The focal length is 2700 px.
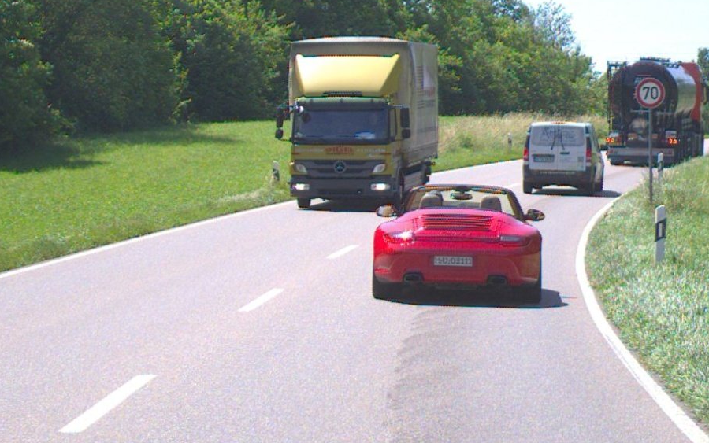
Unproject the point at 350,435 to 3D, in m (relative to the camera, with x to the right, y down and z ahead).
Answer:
(-0.02, 1.22, 15.45)

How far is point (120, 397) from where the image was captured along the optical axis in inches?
694

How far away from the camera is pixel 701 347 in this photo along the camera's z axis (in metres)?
20.8

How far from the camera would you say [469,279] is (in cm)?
2787

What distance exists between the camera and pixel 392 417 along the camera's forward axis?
16.6m

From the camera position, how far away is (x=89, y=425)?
15.8 metres

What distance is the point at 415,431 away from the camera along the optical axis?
15710mm

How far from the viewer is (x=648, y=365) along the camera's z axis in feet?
69.4

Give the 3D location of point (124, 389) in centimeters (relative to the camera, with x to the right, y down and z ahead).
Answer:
(-156, 113, 1841)

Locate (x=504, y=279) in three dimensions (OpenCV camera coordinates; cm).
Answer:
(155, 60, 2787)

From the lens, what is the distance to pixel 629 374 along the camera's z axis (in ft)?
66.6

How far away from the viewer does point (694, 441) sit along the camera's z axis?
15463 mm
